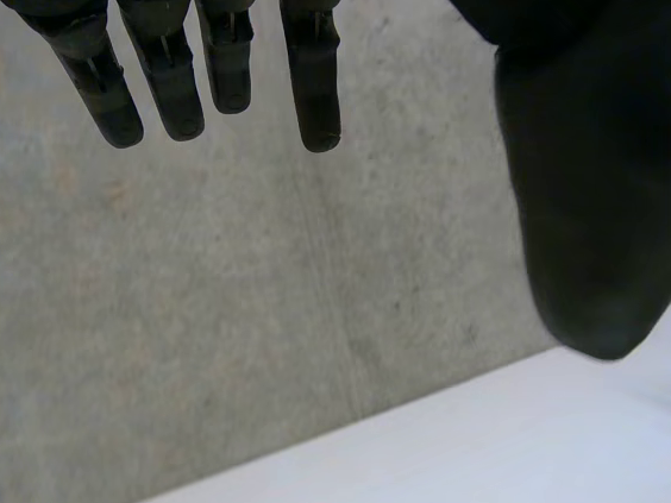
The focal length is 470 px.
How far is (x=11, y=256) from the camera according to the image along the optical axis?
562 millimetres

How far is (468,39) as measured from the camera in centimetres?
75.1

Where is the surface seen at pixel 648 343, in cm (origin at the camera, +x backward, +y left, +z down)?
(-73.8, -48.9, 14.3)

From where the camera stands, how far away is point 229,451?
64.6 cm

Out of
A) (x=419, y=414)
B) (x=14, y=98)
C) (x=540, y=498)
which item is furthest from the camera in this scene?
(x=419, y=414)

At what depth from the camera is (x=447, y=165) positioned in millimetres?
742

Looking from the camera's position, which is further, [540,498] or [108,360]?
[108,360]

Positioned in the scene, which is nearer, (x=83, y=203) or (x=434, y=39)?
(x=83, y=203)

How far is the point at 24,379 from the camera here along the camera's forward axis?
22.35 inches

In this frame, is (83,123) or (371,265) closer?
(83,123)

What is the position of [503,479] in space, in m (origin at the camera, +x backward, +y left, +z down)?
(-0.516, -0.186, 0.253)

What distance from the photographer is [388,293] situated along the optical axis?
71.4cm

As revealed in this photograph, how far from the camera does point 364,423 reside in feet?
2.271

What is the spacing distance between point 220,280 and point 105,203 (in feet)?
0.586

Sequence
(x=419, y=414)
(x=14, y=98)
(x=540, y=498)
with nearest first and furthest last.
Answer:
(x=540, y=498), (x=14, y=98), (x=419, y=414)

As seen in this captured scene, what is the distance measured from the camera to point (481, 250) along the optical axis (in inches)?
30.00

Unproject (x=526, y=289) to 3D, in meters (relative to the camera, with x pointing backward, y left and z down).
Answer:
(-0.790, -0.319, 0.064)

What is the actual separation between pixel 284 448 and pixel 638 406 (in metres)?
0.467

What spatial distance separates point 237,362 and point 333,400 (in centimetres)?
15.6

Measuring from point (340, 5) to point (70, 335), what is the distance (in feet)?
1.939

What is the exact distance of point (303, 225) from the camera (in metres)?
0.673

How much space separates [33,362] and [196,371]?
0.202 metres

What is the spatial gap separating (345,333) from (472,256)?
24.3 centimetres
